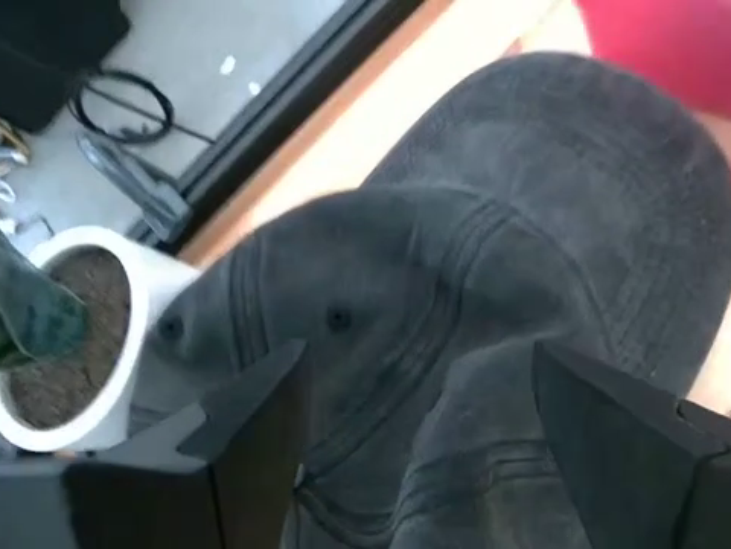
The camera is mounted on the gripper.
From where the picture was taken, point (421, 481) is about 14.6 cm away.
Of point (431, 449) and point (686, 395), the one in front from the camera's view is point (431, 449).
The distance from the camera to point (474, 25) is 27.2 cm.
The vector from point (666, 264) to point (474, 25) has a length of 17.2 cm.
